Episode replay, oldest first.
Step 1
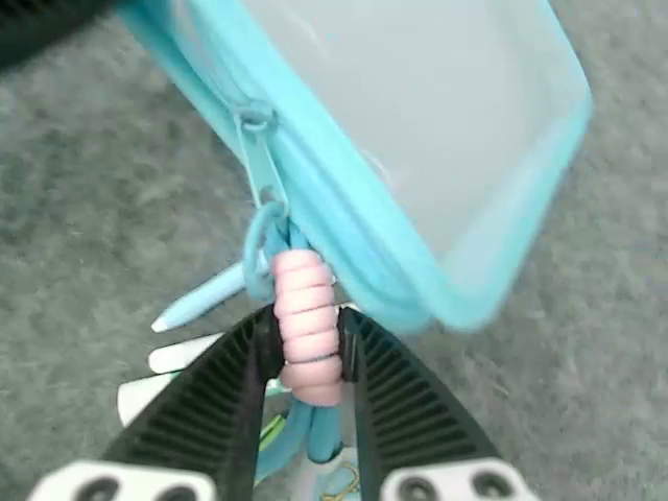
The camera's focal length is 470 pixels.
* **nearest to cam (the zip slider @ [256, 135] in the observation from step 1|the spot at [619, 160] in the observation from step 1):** The zip slider @ [256, 135] in the observation from step 1
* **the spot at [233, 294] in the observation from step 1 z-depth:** 223mm
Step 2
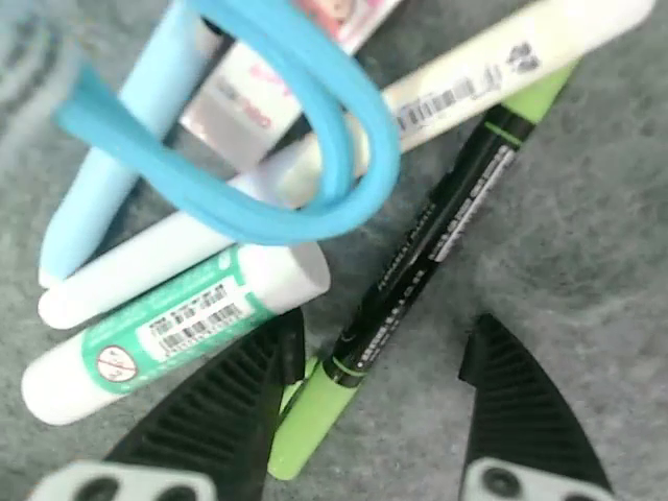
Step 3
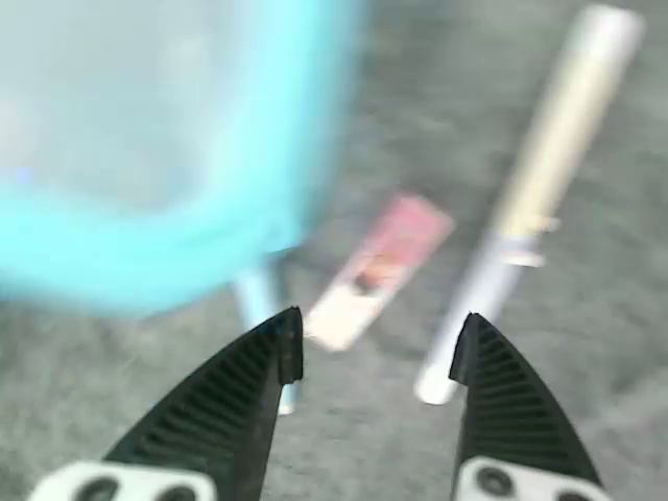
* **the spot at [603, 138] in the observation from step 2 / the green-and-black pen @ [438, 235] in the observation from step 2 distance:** 40mm
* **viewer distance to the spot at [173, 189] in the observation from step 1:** 217mm
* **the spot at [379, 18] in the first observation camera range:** 230mm
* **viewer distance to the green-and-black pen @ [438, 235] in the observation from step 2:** 108mm
